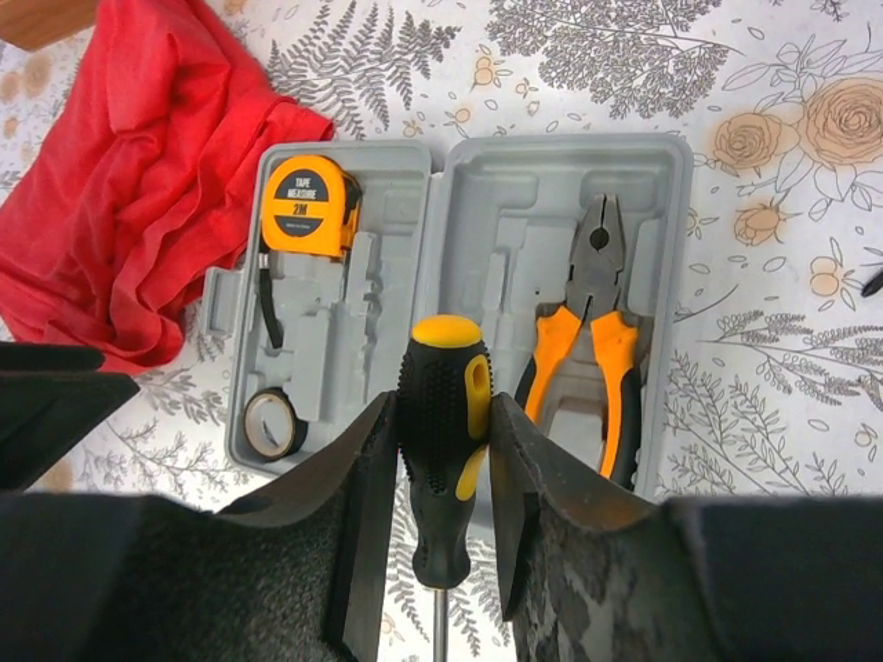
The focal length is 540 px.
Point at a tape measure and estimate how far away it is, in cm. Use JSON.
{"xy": [311, 203], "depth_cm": 31.3}
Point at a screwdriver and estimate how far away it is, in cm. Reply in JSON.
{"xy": [443, 400], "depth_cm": 13.5}
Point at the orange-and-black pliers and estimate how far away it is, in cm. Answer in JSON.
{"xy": [589, 304], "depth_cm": 25.5}
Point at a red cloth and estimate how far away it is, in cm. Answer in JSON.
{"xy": [133, 200], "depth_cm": 37.5}
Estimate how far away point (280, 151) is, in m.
0.328
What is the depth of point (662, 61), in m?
0.264
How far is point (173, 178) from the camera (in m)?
0.365
